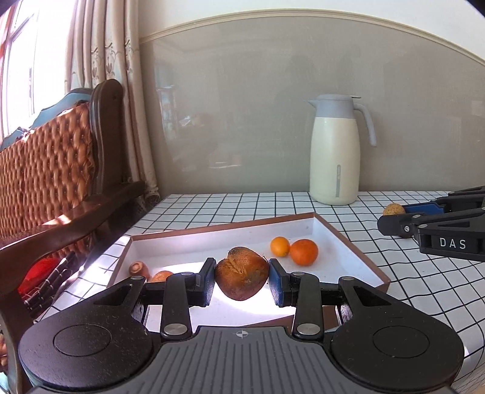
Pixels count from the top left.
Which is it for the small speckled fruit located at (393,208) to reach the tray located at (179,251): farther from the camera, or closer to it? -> farther
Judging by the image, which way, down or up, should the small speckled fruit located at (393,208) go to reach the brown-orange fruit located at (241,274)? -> down
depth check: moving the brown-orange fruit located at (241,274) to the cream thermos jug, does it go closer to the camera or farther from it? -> farther
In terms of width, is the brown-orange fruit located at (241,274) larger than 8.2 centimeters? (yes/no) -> no
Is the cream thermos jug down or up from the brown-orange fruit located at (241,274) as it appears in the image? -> up
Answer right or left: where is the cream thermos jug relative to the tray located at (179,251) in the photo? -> right
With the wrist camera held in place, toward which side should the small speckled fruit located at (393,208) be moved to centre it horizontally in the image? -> left
